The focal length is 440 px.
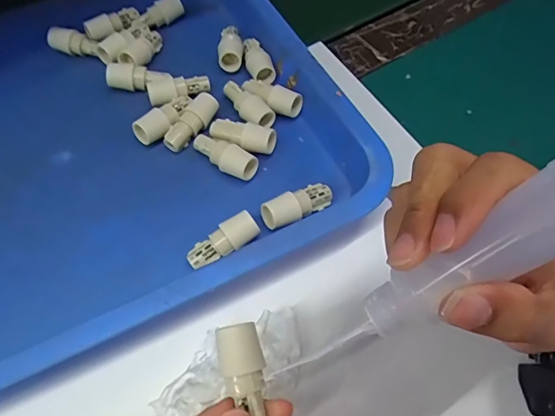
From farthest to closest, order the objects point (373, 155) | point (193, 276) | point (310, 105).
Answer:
1. point (310, 105)
2. point (373, 155)
3. point (193, 276)

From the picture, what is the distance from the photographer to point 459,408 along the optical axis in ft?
0.927

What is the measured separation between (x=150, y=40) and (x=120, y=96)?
0.069m

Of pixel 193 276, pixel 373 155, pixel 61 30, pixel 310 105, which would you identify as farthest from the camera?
pixel 61 30

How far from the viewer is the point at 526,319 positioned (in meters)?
0.160

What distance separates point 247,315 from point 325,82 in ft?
0.639

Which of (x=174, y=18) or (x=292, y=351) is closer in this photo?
(x=292, y=351)

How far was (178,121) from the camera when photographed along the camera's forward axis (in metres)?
0.360

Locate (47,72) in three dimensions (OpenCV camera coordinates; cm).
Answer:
(-21.3, -12.6, 41.2)

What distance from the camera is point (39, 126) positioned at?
0.380 metres

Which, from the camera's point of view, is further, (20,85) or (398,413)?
(20,85)

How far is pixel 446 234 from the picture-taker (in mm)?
158

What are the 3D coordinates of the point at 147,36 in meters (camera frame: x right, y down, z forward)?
(-0.123, -0.162, 0.419)

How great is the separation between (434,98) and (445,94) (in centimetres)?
1.1

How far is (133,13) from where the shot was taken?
44.1cm

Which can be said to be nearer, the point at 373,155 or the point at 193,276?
the point at 193,276

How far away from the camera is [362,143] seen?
0.331m

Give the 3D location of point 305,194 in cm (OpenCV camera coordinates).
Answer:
(2.0, -1.0, 32.8)

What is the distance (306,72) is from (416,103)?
132 millimetres

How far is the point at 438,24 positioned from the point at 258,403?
16.10 inches

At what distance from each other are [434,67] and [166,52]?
0.850ft

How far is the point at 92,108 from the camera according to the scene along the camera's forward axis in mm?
384

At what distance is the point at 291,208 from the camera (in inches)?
12.61
